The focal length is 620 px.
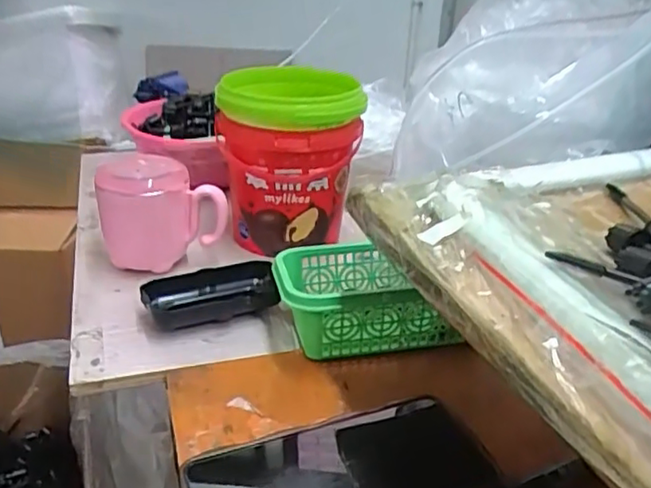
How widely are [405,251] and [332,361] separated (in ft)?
0.488

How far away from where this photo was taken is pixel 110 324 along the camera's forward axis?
0.482 meters

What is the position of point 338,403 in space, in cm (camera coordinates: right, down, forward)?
(0.8, 10.3, 40.1)

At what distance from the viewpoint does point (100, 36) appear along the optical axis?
155.5 centimetres

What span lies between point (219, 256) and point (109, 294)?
0.106 m

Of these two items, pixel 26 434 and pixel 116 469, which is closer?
pixel 116 469

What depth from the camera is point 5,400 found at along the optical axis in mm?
845

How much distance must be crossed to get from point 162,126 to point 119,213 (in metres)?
0.253

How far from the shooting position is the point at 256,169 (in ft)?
1.771

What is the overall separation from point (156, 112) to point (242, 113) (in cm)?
26.1

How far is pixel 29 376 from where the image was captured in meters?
0.838

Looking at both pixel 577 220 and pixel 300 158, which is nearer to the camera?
pixel 577 220

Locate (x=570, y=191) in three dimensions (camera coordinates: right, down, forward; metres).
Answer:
(0.147, -0.032, 0.377)

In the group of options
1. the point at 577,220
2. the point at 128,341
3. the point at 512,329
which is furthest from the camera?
the point at 128,341

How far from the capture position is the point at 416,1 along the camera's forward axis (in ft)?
5.625

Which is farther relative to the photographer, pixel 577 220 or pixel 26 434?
pixel 26 434

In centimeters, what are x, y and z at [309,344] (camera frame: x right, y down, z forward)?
(-1.1, 7.1, 43.5)

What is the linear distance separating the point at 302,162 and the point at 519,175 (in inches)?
8.34

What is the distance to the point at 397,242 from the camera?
0.333 m

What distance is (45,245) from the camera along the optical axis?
58.45 inches

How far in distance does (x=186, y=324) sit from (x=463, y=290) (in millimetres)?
265

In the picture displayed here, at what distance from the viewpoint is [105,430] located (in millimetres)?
779

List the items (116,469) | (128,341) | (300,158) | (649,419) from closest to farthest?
1. (649,419)
2. (128,341)
3. (300,158)
4. (116,469)
